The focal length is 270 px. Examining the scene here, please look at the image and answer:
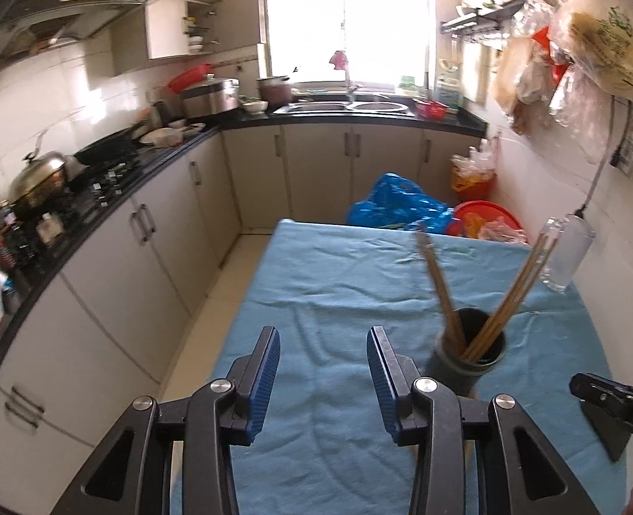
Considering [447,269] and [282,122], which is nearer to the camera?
[447,269]

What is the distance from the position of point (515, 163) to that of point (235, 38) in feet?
6.07

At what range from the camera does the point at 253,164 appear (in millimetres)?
1464

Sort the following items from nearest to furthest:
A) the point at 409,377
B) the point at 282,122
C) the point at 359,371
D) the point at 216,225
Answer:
the point at 409,377
the point at 359,371
the point at 282,122
the point at 216,225

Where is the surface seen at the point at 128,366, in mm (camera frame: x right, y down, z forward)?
(-701, 397, 760)

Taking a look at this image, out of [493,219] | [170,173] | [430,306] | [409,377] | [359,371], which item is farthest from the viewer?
[170,173]

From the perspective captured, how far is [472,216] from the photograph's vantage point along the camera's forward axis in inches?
33.90

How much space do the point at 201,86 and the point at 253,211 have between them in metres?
0.86

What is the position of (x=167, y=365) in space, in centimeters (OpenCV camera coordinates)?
(-67.0, 47.7, 100.8)

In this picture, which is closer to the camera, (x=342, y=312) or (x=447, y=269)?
(x=342, y=312)

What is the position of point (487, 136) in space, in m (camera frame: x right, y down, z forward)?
(0.864, -0.626, 1.077)

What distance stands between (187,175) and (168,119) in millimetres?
617

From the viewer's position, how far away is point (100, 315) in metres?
0.65

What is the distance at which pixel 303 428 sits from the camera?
276 millimetres

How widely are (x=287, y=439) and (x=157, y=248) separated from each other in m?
0.95

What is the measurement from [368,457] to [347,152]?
134.4 centimetres

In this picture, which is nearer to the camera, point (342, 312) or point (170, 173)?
point (342, 312)

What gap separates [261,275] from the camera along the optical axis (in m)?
0.47

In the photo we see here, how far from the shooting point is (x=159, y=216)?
3.115 feet

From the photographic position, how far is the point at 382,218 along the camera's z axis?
2.834ft

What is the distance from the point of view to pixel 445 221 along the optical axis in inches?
27.79

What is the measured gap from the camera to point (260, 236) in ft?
5.84

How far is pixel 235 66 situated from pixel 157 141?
2.929 feet
